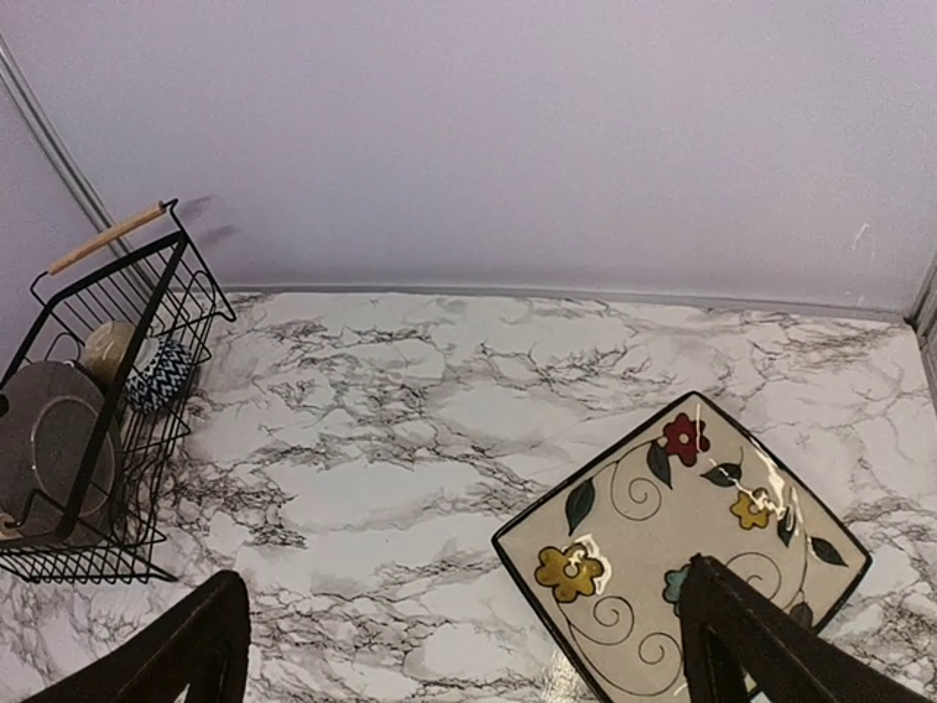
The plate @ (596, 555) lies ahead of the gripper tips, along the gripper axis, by 0.17 m.
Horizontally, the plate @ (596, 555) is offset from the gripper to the right.
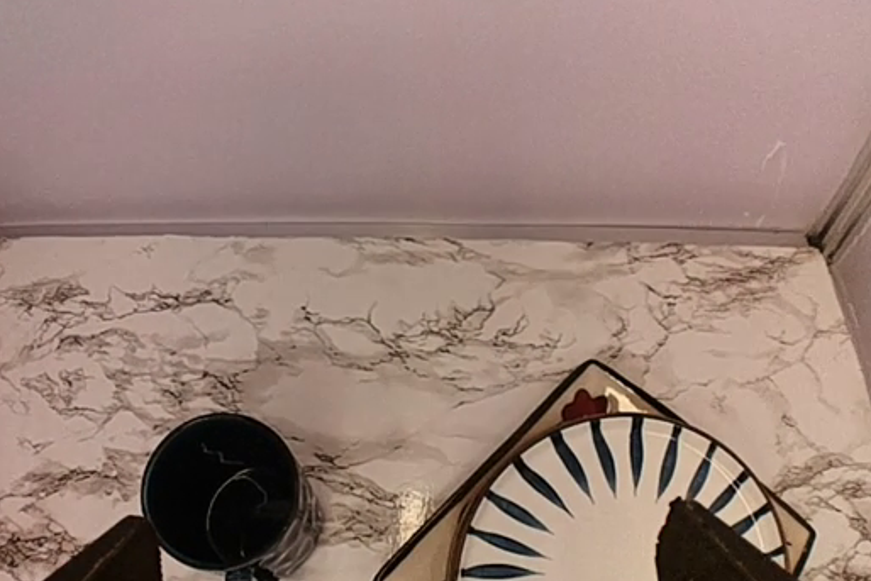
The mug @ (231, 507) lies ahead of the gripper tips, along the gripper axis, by 0.18 m.
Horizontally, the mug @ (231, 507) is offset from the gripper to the left.
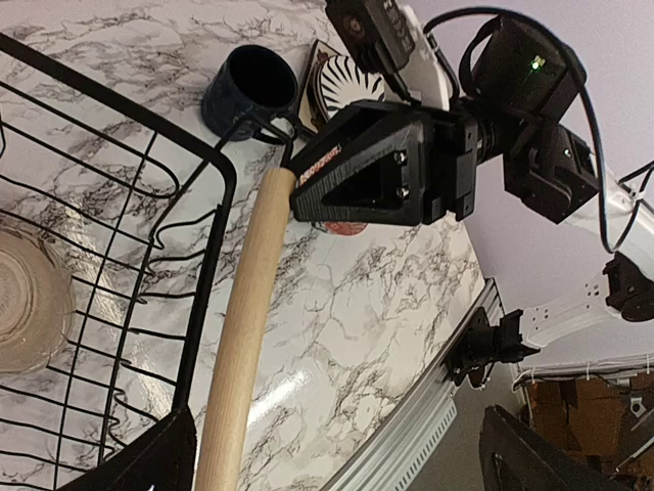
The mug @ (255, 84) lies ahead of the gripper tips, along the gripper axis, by 0.36 m.
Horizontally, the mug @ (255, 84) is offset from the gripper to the left.
